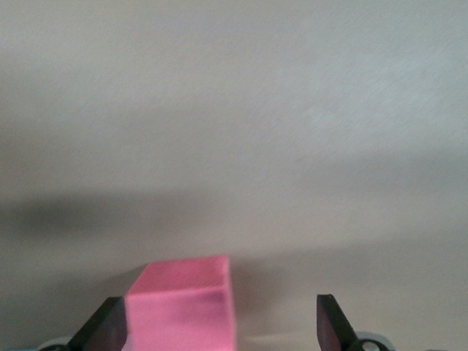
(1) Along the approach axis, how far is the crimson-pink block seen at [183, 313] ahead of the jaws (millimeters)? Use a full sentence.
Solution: The forward distance from the fingertips along the tool axis to the crimson-pink block seen at [183, 313] is 19 mm.
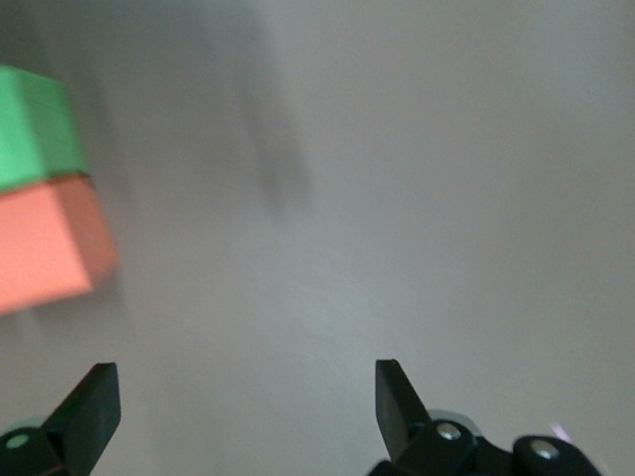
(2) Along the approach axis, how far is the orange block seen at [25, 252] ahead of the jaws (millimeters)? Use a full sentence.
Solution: The forward distance from the fingertips along the tool axis to the orange block seen at [25, 252] is 72 mm.
